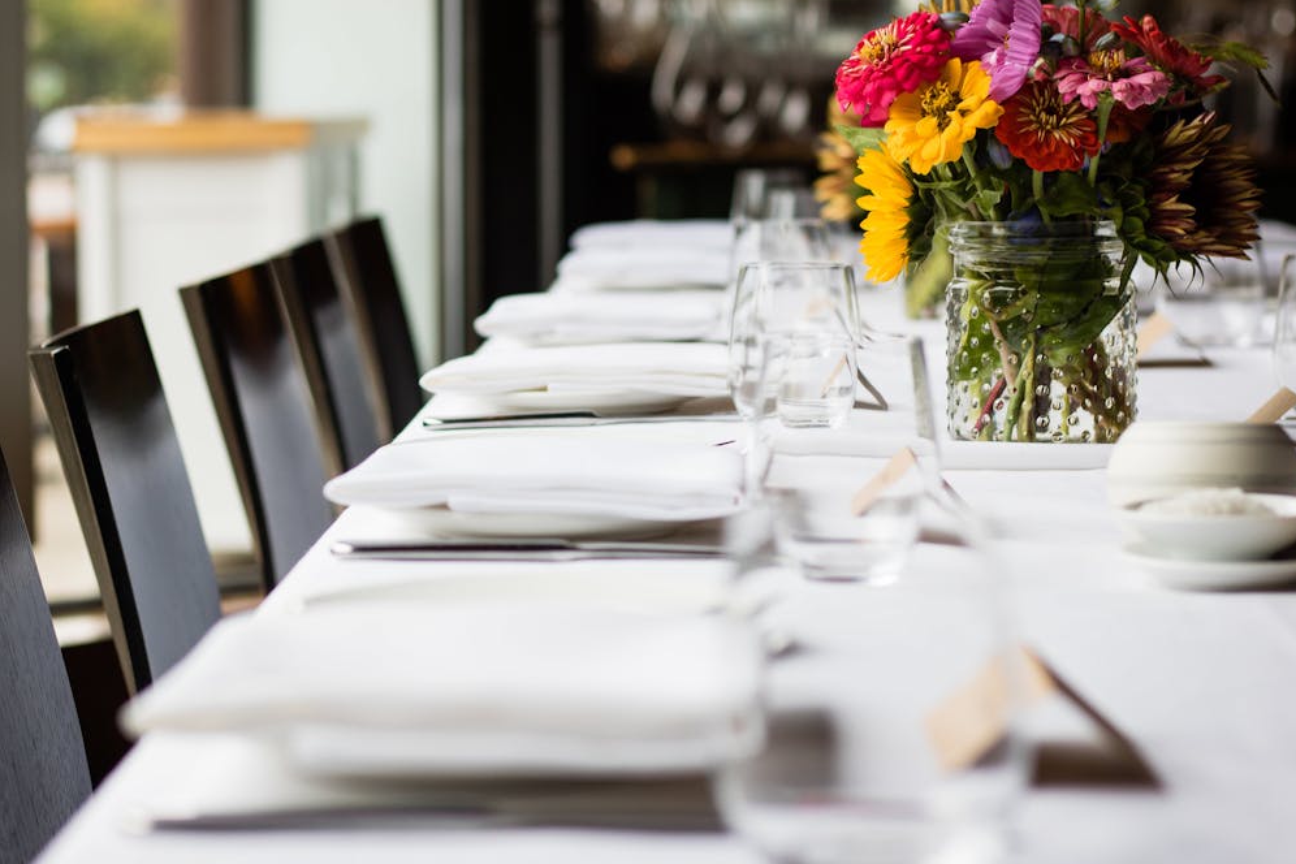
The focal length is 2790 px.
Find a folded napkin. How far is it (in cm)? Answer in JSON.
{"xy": [469, 690], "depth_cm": 104.9}
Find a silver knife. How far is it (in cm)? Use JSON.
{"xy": [513, 549], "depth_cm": 143.0}
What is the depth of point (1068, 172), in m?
1.711
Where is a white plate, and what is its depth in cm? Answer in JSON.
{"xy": [528, 526], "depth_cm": 144.4}
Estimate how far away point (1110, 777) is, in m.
1.102
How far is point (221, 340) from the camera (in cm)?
203.9
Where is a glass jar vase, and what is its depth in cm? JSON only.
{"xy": [1039, 332], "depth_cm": 171.3}
